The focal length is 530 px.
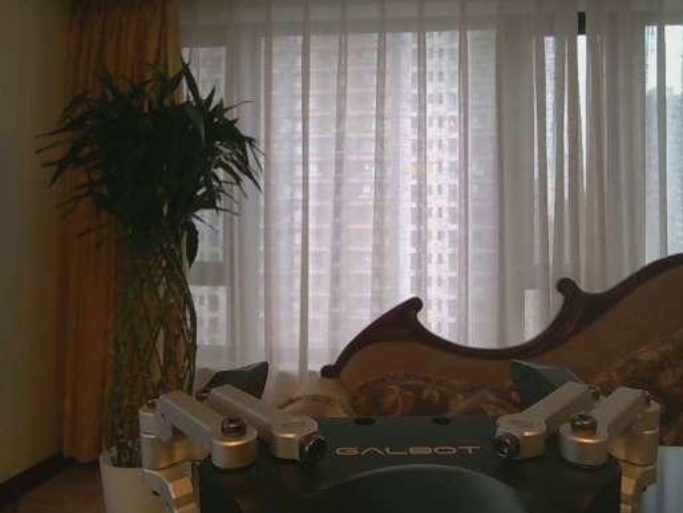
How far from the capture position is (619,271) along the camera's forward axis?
2.402m

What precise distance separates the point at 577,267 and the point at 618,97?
840mm

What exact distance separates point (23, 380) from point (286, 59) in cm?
192.0

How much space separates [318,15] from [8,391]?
2224 mm

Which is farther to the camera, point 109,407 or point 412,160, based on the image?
point 412,160

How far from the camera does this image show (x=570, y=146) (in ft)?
7.999

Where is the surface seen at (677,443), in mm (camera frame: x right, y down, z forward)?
(925, 516, 1398)

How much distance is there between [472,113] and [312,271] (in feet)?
3.568

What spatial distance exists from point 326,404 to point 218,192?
915 mm

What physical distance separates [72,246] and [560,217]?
7.664ft

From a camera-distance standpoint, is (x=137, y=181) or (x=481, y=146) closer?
(x=137, y=181)

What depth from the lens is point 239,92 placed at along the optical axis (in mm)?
2631

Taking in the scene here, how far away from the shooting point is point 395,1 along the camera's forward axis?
252.8cm

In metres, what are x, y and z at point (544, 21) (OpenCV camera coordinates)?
(0.974, -1.129, 2.450)

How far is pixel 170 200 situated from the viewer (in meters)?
1.870

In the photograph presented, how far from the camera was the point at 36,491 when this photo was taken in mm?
2375

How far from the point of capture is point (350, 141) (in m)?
2.556

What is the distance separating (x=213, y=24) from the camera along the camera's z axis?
104.13 inches

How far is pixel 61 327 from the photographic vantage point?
2597mm

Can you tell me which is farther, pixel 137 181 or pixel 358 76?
pixel 358 76

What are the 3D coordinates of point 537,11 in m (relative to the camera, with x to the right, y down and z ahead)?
(0.942, -1.180, 2.451)
